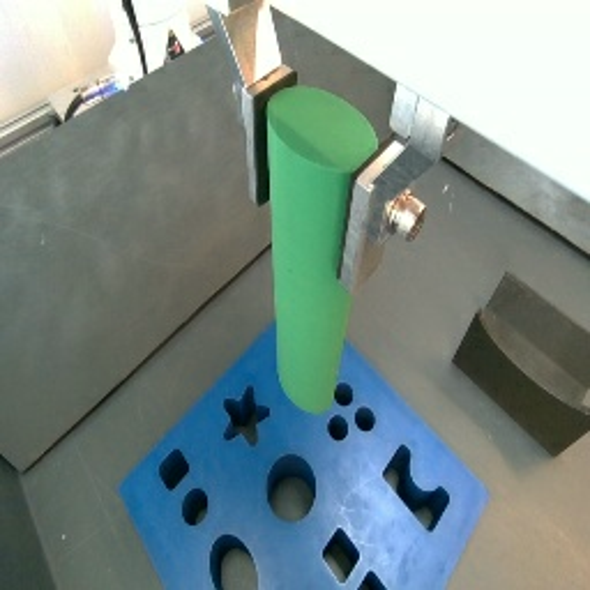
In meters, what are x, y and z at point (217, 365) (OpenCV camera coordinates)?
(-0.082, 0.060, 0.424)

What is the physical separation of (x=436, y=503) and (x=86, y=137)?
1.466 feet

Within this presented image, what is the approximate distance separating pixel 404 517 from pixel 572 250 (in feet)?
1.299

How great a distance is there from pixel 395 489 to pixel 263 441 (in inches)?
5.16

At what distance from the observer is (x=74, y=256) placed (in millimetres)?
383

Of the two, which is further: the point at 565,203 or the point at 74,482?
the point at 565,203

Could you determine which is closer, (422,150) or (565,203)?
(422,150)

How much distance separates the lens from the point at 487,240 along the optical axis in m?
0.501

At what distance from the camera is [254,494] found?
1.015 ft

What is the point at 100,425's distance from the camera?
1.294 ft

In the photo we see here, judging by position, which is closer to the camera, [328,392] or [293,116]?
[293,116]

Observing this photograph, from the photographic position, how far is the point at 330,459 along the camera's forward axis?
12.63 inches

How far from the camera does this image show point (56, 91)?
0.701 meters

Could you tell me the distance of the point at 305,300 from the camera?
16.0 centimetres

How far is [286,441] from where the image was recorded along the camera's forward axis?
0.330 meters

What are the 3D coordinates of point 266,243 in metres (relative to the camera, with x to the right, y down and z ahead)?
(-0.030, -0.056, 0.495)

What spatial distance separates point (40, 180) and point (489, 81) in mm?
421
